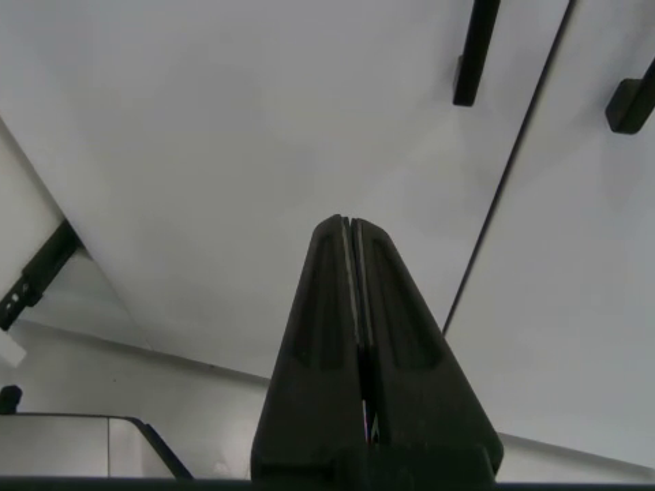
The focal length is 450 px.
the spot at <262, 134> vs the spot at <169, 418> closest - The spot at <262, 134>.
the spot at <212, 93> depth - 28.1cm.
depth reading for the spot at <633, 108> - 22.0cm.
